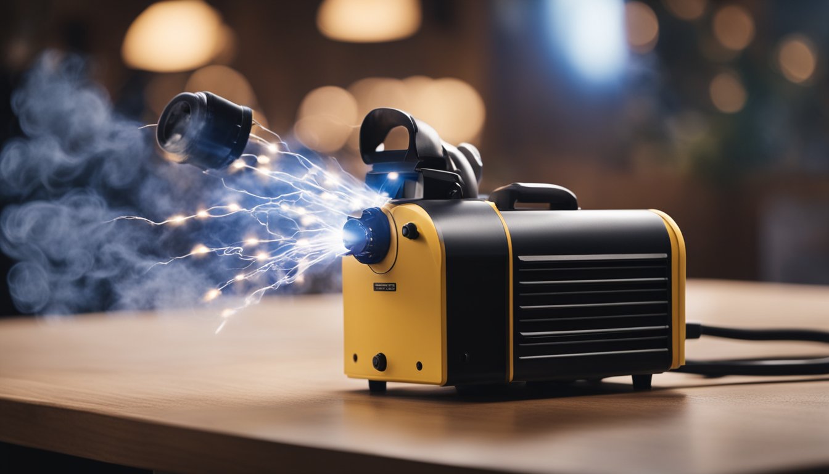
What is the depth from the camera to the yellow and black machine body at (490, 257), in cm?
189.5
